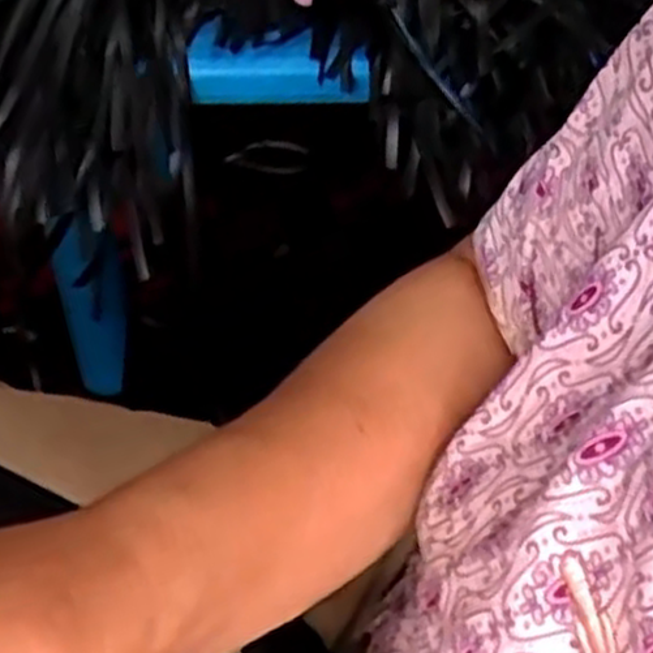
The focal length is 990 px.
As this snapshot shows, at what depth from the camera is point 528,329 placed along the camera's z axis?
32.8cm

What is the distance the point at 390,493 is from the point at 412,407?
2.8cm

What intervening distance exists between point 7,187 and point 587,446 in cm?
58.8

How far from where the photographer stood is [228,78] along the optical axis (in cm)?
74.0

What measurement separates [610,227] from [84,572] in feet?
0.559

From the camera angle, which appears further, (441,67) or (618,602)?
(441,67)

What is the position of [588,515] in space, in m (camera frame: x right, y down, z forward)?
(0.062, 0.045, 0.236)

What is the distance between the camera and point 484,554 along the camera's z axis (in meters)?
0.263

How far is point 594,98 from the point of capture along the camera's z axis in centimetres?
29.5

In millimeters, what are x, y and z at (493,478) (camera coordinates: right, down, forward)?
(47, 43, 282)

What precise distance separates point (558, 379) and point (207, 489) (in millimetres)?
98

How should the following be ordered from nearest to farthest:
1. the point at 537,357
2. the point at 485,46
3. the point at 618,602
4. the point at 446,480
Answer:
the point at 618,602, the point at 537,357, the point at 446,480, the point at 485,46

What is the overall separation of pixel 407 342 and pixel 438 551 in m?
0.072

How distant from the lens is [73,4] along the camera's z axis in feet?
2.406

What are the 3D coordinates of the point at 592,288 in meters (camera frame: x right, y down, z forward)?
(0.071, -0.010, 0.258)

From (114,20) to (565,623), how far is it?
61.5 centimetres

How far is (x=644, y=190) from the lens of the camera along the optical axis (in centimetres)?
26.6

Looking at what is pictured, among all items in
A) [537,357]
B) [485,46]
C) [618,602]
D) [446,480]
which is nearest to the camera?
[618,602]

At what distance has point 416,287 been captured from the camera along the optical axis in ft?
1.214

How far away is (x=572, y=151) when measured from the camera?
11.99 inches

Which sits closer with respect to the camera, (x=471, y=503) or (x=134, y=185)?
(x=471, y=503)

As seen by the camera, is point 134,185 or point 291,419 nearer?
point 291,419

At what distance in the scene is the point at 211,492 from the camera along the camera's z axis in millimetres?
252
